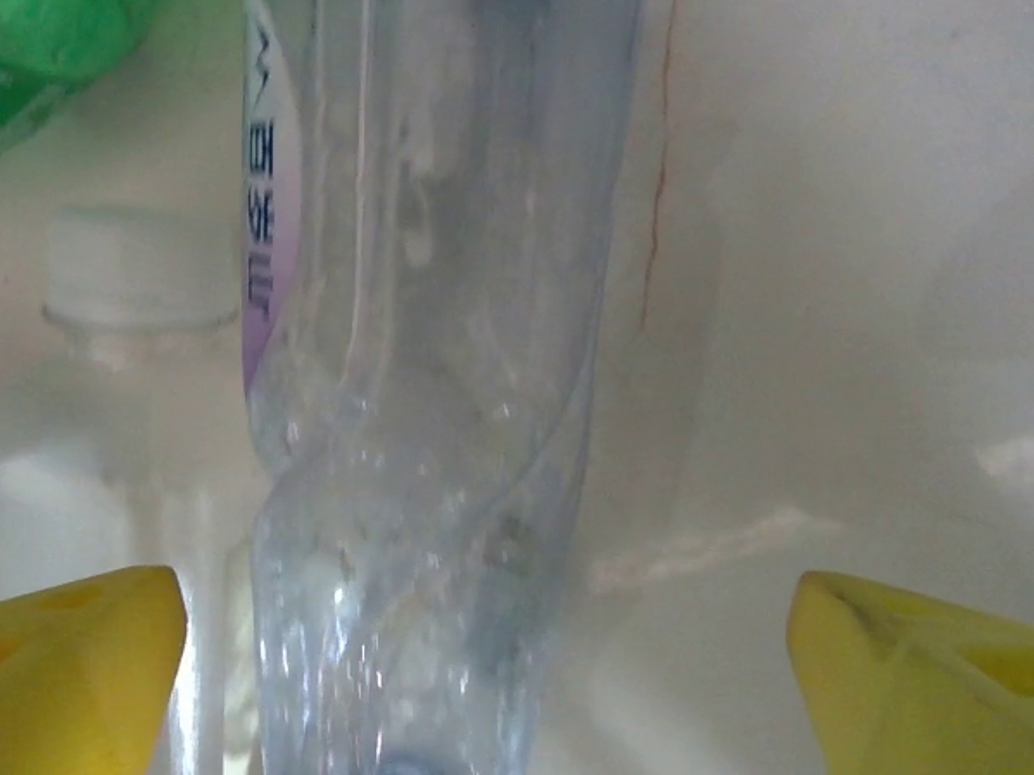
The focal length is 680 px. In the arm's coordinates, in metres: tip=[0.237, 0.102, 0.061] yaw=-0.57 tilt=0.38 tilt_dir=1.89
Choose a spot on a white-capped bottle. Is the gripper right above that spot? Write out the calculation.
White-capped bottle: pixel (128, 290)
Going straight down, the gripper lands at: (555, 477)
Offset right in the picture ≈ -0.104 m
Offset up in the picture ≈ 0.033 m
Picture right, in the arm's axes = (cos(yaw), sin(yaw)) = (cos(-0.57), sin(-0.57)) = (0.842, -0.540)
Picture up, in the arm's axes = (-sin(yaw), cos(yaw)) = (0.540, 0.842)
Move = offset right × picture right + offset up × picture up = -0.104 × (0.842, -0.540) + 0.033 × (0.540, 0.842) = (-0.070, 0.084) m
Target = tip + move = (0.237, 0.102) + (-0.070, 0.084) = (0.167, 0.186) m
Length of the move = √((-0.070)² + 0.084²) = 0.109 m
Lined up (within 0.02 m)? 0.109 ≥ 0.02, so no
